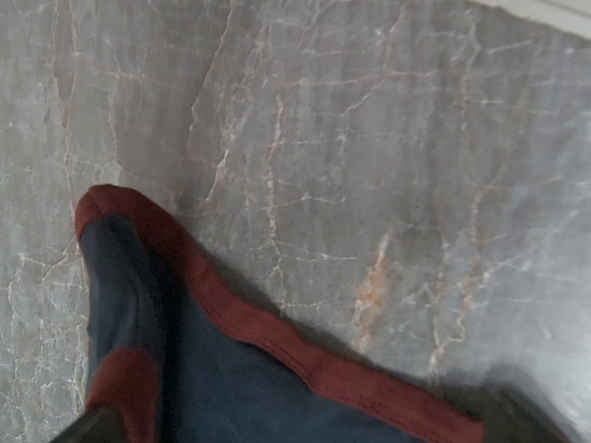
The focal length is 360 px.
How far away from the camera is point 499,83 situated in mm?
118

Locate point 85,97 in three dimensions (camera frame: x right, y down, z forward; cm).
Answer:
(-10.9, -6.1, 18.9)

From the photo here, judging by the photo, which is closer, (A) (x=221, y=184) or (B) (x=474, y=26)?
(B) (x=474, y=26)

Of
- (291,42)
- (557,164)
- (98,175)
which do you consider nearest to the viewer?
(557,164)

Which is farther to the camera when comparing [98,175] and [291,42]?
[98,175]

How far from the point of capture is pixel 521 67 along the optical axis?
0.377 ft

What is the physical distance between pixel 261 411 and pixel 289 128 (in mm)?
118

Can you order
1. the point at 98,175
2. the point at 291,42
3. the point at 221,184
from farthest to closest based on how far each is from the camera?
1. the point at 98,175
2. the point at 221,184
3. the point at 291,42

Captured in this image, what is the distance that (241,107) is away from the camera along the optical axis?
0.513 ft

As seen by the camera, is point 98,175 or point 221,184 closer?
point 221,184

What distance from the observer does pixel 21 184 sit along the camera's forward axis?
21.8 centimetres

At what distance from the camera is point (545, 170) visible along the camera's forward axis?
117 millimetres

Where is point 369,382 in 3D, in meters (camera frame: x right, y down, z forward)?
(0.030, 0.062, 0.149)

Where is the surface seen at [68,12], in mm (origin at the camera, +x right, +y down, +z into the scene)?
(-117, -102, 185)

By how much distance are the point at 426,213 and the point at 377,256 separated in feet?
0.083

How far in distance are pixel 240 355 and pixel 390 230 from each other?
3.45 inches

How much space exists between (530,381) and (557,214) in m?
0.058

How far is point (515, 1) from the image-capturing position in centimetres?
11.3

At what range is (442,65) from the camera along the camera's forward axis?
12.4 centimetres

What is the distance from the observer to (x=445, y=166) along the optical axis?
0.129 m

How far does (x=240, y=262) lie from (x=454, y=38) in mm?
123

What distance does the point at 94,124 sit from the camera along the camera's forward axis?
0.622ft

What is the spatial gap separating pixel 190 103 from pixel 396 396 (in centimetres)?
14.8
